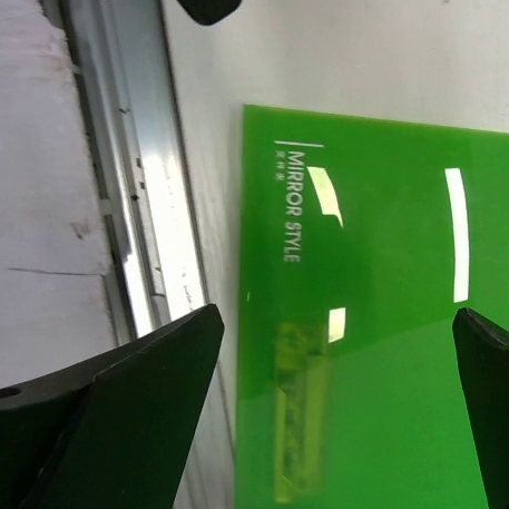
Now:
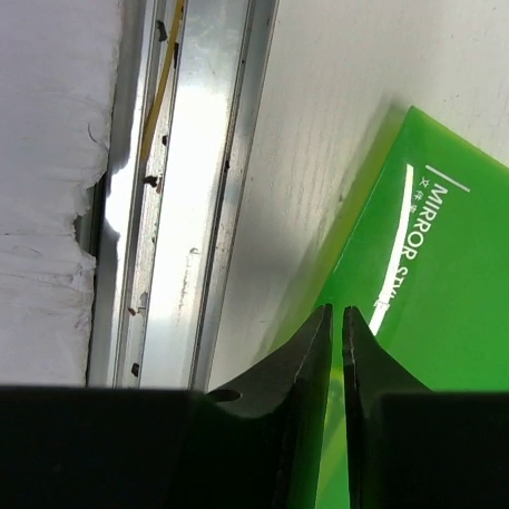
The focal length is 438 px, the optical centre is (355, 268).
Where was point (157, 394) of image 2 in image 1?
on the gripper
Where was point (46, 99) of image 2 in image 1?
out of view
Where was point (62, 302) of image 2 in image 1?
[48, 69]
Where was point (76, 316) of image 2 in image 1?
[61, 80]
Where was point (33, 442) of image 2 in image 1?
on the gripper
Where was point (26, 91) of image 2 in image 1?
out of view
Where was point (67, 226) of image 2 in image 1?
[32, 4]
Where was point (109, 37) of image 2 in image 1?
out of view
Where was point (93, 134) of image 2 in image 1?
out of view
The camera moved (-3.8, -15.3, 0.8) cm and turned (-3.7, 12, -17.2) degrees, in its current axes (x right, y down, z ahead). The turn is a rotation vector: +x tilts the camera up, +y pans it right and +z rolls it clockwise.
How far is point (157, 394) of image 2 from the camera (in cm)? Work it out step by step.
In image 1: it moves with the camera, so can't triangulate
Depth by eye ≈ 3.4 cm
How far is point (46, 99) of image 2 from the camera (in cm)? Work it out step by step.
In image 1: out of view, so can't triangulate
Depth by eye ≈ 13.0 cm
